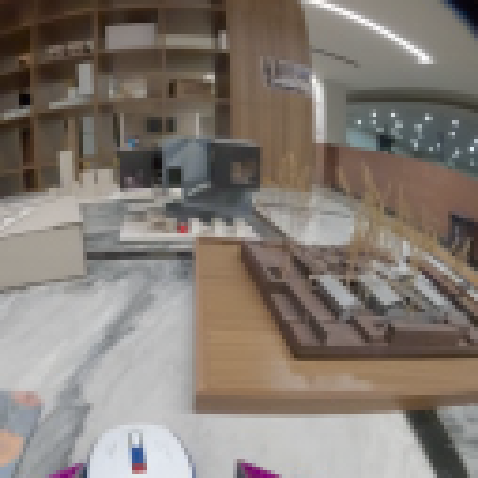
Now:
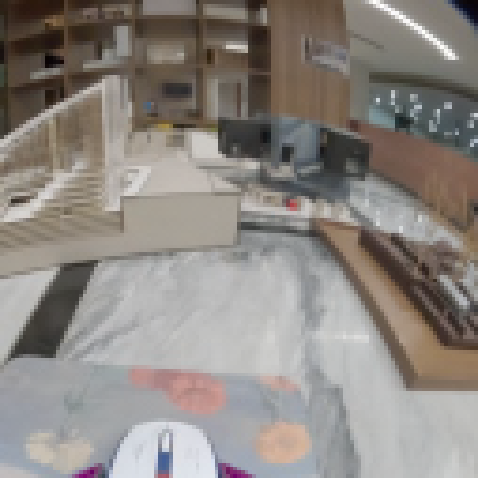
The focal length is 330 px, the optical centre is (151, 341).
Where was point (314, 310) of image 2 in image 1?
[120, 330]
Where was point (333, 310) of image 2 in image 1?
[145, 329]
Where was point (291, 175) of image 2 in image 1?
[180, 197]
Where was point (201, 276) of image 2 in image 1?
[32, 306]
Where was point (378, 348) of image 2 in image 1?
[178, 365]
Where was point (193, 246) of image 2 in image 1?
[43, 279]
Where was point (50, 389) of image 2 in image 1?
out of view
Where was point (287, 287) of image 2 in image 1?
[109, 310]
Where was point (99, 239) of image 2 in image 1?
out of view
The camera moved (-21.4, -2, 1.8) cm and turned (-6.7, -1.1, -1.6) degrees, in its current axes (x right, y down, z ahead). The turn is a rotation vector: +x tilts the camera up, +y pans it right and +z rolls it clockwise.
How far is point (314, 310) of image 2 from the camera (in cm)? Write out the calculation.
Same point in image 1: (120, 330)
Lens distortion: too large to triangulate
Depth: about 34.6 cm
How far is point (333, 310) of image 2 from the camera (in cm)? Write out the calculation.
Same point in image 1: (145, 329)
Lens distortion: too large to triangulate
Depth: about 34.7 cm
